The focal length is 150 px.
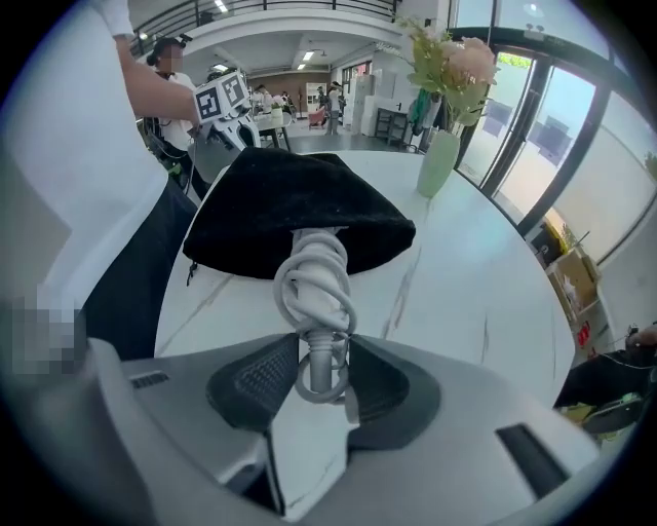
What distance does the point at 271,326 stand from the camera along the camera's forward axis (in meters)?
0.137

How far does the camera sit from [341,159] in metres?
0.337

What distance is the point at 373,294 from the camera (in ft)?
0.518

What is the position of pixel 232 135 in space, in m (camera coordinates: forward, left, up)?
(0.230, 0.185, 0.243)

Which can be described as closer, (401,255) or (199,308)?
(199,308)

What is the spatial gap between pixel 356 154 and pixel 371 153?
51mm

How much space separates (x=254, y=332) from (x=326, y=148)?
128.35 inches

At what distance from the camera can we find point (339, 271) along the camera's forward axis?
0.102 meters

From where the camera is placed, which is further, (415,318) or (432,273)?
(432,273)

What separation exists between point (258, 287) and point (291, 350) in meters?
0.092

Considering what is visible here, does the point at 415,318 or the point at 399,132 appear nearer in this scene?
the point at 415,318

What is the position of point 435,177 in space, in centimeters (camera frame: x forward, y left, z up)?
(22.7, -19.9, 14.6)

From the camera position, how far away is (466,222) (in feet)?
0.766

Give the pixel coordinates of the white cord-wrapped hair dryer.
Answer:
(312, 276)

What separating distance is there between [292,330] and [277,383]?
60 millimetres

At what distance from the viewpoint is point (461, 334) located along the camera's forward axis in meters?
0.128

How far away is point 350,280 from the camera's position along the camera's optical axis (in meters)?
0.167

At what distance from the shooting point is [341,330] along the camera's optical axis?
0.308 feet
